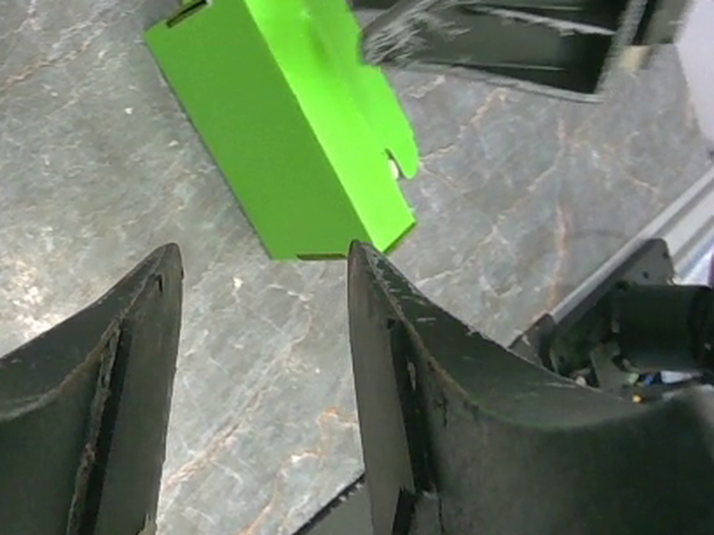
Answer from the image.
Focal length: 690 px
Prompt: The box at (288, 111) — depth, in m? Tell me briefly.
Response: Looks like 0.272 meters.

Prompt: How far to the side of the end effector does the box at (288, 111) lie, in m? Tell me briefly.
Response: 0.009 meters right, approximately.

